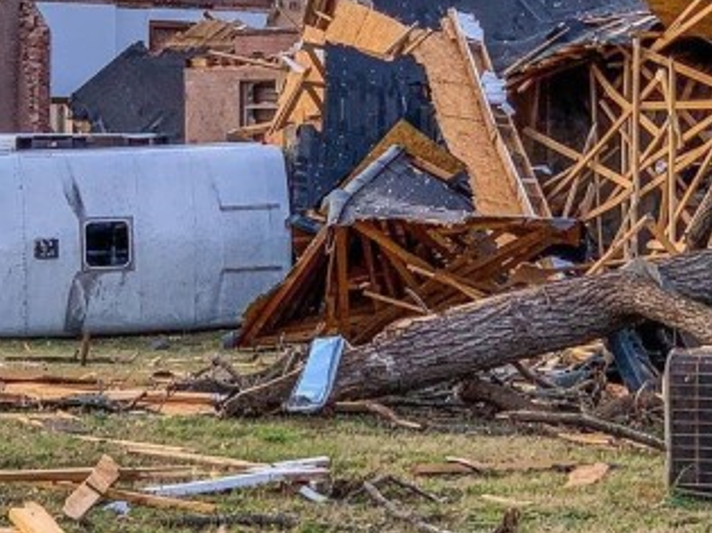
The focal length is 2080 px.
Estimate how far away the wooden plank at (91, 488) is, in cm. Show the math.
Opposite edges: (115, 461), (66, 518)
True size ~ 36.2 cm
Size in the image = sqrt((115 - 66)**2 + (518 - 461)**2) = 75 px
Distance from the camera = focal length * true size / size in the image = 2080 * 36.2 / 75 = 1003.9 cm
